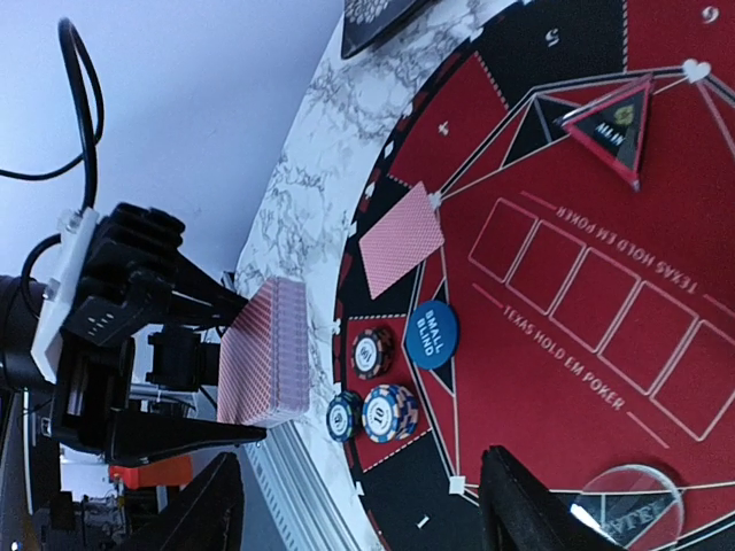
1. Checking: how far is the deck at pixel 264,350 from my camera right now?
16 centimetres
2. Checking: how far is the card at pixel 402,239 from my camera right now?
32 centimetres
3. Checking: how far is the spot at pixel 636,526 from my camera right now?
13 centimetres
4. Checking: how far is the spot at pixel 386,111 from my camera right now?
38 centimetres
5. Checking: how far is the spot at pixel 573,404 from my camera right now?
18 centimetres
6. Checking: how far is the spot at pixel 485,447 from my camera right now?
22 centimetres
